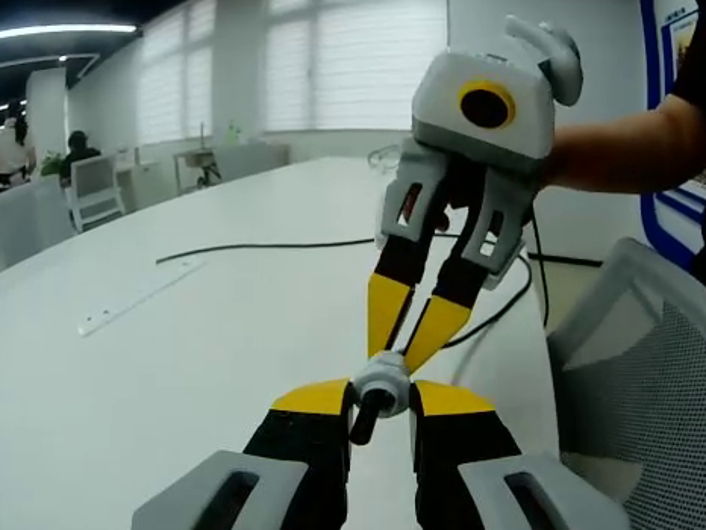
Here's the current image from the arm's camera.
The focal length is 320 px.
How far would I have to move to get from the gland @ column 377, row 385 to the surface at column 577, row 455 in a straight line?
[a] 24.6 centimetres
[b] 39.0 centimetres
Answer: a
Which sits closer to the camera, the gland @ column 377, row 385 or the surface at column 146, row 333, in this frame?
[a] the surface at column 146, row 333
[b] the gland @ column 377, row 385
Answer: b
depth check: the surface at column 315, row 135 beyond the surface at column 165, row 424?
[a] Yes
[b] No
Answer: a
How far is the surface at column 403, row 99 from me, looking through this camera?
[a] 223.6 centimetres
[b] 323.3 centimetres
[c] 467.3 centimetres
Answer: a
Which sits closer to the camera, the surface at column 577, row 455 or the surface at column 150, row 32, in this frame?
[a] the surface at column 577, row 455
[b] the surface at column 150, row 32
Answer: a
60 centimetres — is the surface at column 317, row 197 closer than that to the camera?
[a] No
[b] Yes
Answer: a
